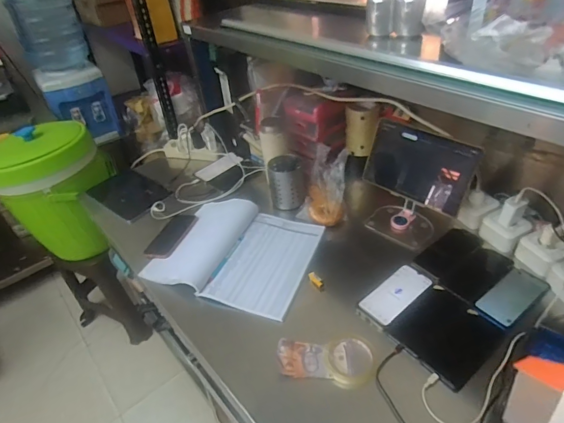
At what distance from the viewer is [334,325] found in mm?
754

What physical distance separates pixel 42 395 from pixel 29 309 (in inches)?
20.43

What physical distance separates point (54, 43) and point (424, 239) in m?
1.859

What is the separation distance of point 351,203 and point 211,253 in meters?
0.543

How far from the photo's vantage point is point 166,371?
1512 millimetres

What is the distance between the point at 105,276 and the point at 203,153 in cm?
71.2

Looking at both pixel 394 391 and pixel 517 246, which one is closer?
pixel 394 391

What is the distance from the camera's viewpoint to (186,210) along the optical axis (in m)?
1.084

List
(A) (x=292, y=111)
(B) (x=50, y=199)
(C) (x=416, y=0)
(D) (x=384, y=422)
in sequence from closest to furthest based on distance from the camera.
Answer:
(D) (x=384, y=422)
(C) (x=416, y=0)
(A) (x=292, y=111)
(B) (x=50, y=199)

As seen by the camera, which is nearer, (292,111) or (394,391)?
(394,391)

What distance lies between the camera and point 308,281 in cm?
83.8

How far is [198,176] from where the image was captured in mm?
1251

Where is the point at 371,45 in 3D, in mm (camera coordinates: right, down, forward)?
(208, -384, 884)

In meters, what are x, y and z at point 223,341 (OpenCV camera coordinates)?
(-0.116, 0.258, 0.756)

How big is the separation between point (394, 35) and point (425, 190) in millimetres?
364

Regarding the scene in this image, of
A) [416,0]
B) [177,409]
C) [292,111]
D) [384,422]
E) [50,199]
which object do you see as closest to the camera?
[384,422]

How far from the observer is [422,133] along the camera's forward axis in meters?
0.887

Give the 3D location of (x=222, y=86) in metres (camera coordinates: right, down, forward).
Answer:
(-0.177, -0.373, 1.137)

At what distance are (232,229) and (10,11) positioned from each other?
148.3cm

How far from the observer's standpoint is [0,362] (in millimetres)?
1657

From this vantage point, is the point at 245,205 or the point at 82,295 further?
the point at 82,295

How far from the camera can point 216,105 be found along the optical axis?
4.134 ft

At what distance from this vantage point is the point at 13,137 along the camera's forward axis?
1189mm
